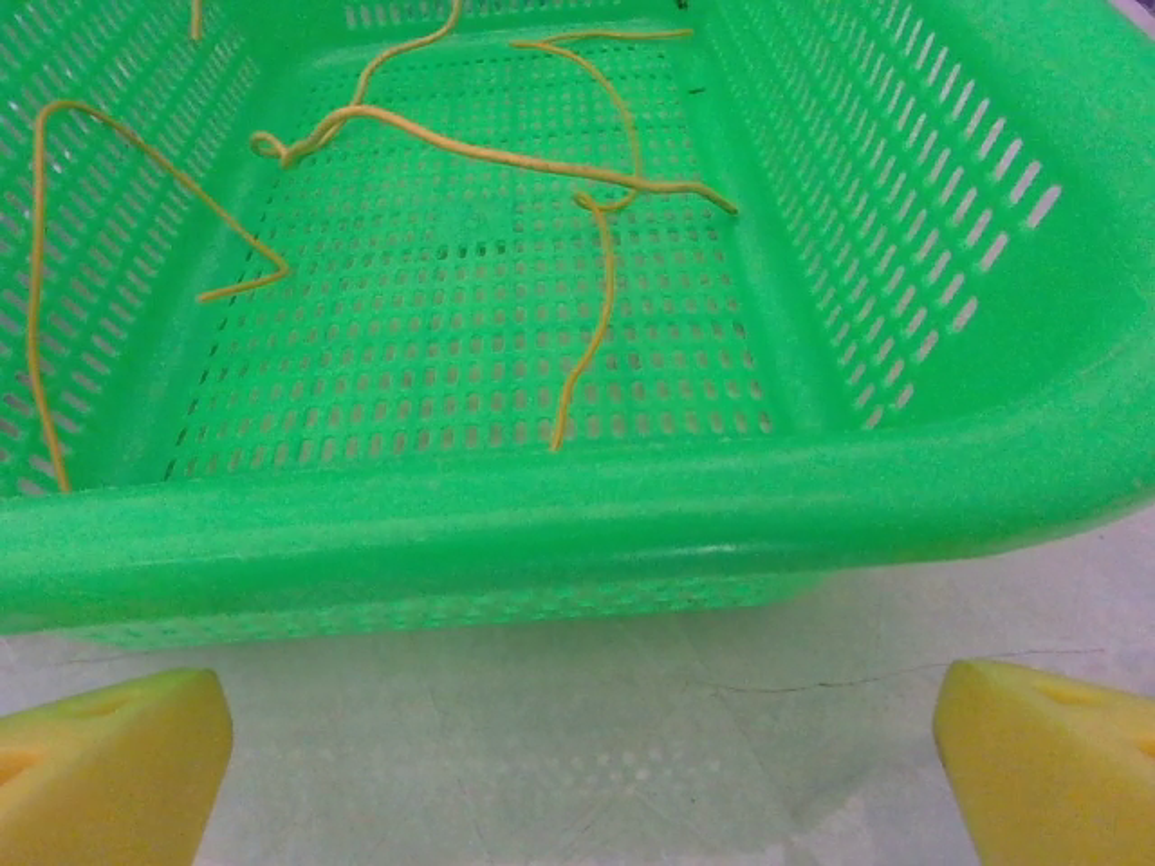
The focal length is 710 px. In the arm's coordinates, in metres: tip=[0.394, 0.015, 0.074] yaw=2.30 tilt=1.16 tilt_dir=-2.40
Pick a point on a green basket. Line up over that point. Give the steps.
Green basket: at (542, 506)
Going straight down, the gripper lands at: (580, 702)
Gap right in the picture ≈ -0.002 m
Gap up in the picture ≈ 0.007 m
Picture right, in the arm's axes = (cos(yaw), sin(yaw)) = (cos(2.30), sin(2.30)) = (-0.666, 0.746)
Picture up, in the arm's axes = (-sin(yaw), cos(yaw)) = (-0.746, -0.666)
Move = gap right × picture right + gap up × picture up = -0.002 × (-0.666, 0.746) + 0.007 × (-0.746, -0.666) = (-0.004, -0.006) m
Target = tip + move = (0.394, 0.015) + (-0.004, -0.006) = (0.390, 0.009) m
Length of the move = √((-0.004)² + (-0.006)²) = 0.007 m
Lined up already (within 0.02 m)? 0.007 < 0.02, so yes
